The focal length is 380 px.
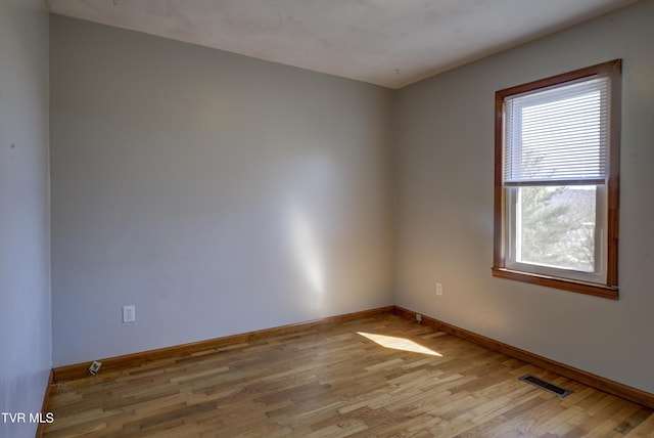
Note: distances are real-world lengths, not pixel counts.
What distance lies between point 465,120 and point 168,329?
10.0 ft

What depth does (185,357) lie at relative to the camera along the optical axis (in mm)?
2975

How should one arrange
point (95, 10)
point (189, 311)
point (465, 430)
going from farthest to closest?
point (189, 311) → point (95, 10) → point (465, 430)

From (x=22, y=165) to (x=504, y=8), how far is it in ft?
9.17

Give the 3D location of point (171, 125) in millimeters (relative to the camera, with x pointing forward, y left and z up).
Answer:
(2930, 1205, 723)

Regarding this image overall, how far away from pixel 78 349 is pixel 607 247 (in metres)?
3.64

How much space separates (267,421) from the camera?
6.98ft

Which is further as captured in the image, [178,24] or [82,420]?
[178,24]

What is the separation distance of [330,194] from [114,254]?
1.93 m

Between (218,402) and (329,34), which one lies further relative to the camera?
(329,34)

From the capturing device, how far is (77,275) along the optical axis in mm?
2631

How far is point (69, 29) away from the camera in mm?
2566

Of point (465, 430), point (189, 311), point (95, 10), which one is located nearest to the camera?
point (465, 430)

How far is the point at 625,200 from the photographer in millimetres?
2377

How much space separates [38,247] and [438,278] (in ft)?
10.4

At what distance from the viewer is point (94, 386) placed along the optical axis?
2506mm

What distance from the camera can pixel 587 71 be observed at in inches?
100.0

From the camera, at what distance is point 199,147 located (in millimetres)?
3049

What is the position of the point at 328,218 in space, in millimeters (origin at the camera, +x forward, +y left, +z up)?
(3744, -15, 5)

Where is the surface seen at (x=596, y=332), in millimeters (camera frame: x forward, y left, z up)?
(2537, -1803, -756)

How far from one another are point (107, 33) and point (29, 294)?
191cm

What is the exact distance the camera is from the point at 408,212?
4051 mm

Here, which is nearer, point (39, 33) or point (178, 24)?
point (39, 33)
